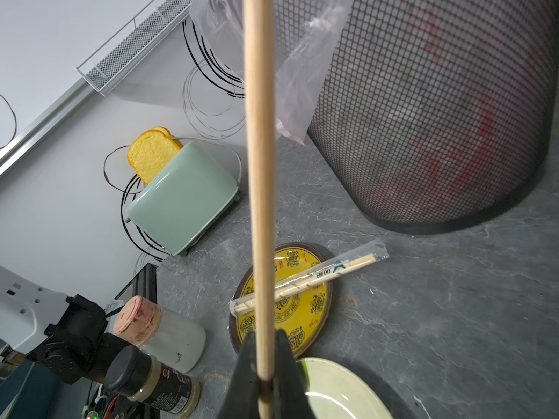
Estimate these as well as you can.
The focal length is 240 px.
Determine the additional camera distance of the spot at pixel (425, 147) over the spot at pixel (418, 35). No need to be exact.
5 cm.

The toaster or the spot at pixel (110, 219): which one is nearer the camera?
The toaster.

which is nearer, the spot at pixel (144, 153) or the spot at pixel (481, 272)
The spot at pixel (481, 272).

